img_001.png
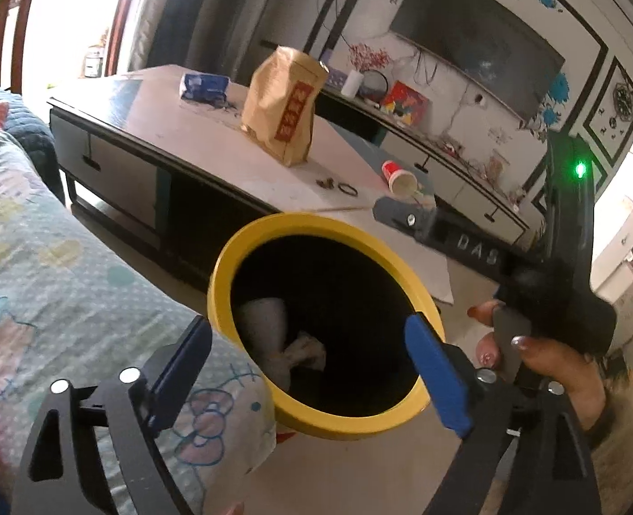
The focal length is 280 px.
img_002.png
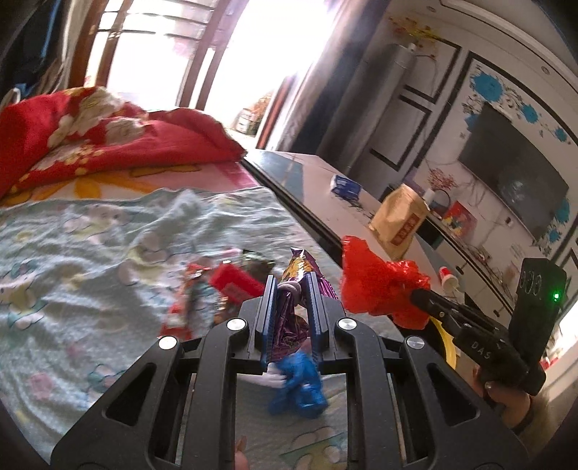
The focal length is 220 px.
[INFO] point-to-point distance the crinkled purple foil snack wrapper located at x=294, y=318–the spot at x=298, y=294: 1.3 cm
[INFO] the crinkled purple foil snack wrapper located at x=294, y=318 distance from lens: 11.1 cm
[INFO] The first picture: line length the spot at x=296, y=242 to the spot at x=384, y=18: 205.7 cm
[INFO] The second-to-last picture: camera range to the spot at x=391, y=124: 157.1 cm
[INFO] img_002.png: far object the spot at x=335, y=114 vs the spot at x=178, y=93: the spot at x=335, y=114
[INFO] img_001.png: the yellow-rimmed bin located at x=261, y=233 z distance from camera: 30.8 cm
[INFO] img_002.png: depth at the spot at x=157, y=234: 25.2 cm
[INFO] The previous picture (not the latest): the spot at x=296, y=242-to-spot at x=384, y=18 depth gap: 103.0 cm
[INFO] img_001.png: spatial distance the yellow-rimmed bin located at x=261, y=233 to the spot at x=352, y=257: 13.9 cm
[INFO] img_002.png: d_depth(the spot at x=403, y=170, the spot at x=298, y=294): 202.0 cm
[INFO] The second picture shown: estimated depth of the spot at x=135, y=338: 16.2 cm
